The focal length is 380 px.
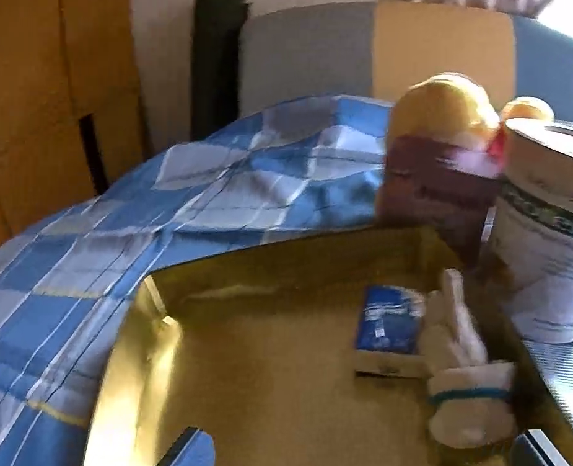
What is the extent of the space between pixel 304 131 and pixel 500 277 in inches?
21.98

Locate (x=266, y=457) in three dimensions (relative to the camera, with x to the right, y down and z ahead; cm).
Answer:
(-1.8, 14.1, 21.4)

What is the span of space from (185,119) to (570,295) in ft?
4.53

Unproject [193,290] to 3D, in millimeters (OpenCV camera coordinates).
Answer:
(-91, 52, 360)

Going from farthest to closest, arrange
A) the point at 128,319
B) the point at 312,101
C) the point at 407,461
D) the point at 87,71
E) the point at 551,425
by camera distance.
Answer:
the point at 87,71
the point at 312,101
the point at 128,319
the point at 407,461
the point at 551,425

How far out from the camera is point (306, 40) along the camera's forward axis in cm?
97.0

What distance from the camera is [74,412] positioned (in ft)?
0.89

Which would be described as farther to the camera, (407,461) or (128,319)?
(128,319)

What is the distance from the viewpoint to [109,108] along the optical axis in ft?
3.87

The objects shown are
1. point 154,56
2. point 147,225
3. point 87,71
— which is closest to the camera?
point 147,225

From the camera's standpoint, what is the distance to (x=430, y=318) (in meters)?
0.25

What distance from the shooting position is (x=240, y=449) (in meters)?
0.22

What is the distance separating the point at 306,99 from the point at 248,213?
0.41 meters

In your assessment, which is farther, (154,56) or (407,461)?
(154,56)

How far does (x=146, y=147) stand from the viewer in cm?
140.6

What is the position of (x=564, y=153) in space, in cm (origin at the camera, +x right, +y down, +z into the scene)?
(17.8, -6.5, 20.3)

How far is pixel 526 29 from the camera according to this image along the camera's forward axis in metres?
0.80

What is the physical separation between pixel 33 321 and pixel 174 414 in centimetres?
28.7

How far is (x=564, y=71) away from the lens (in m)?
0.79

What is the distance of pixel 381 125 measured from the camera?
719 mm

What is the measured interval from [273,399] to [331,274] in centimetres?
13.9

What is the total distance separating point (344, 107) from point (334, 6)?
429mm

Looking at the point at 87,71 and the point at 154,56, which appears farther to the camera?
the point at 154,56
